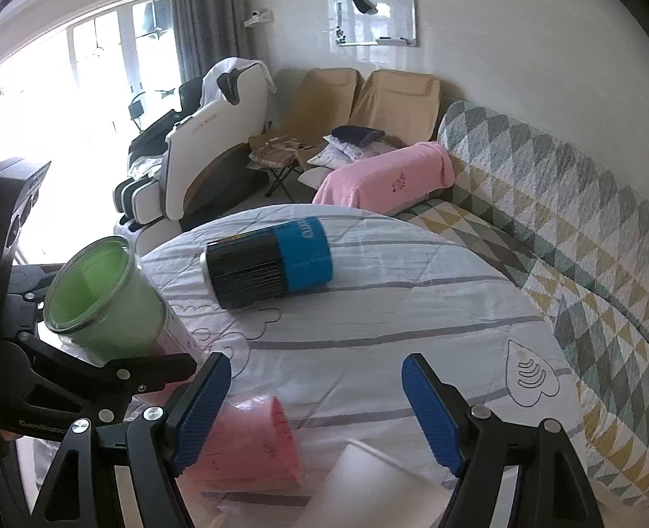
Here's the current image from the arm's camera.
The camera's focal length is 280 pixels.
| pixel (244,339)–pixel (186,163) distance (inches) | 56.3 |
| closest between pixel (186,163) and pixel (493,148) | pixel (493,148) |
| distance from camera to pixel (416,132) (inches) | 46.7 |
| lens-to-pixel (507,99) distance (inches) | 33.6 |
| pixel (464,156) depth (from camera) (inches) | 37.9 |
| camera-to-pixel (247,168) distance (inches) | 70.1 |
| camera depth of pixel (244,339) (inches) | 8.7 |
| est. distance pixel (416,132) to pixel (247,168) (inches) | 44.5 |
